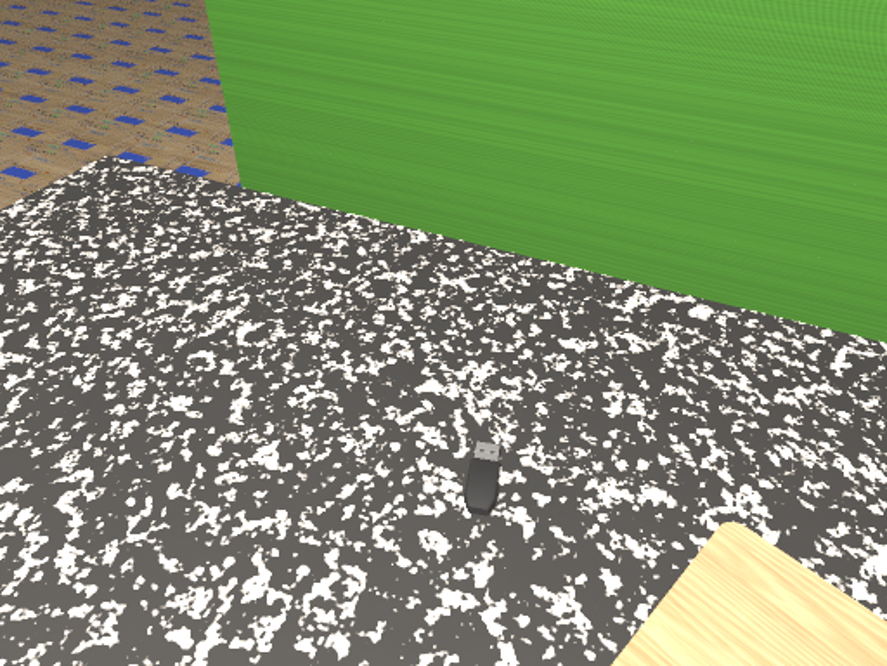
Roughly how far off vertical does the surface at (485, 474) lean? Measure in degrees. 89
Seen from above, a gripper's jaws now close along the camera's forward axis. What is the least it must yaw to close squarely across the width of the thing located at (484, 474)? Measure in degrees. 80
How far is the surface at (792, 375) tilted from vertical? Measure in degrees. 90
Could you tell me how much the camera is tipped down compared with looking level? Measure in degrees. 40
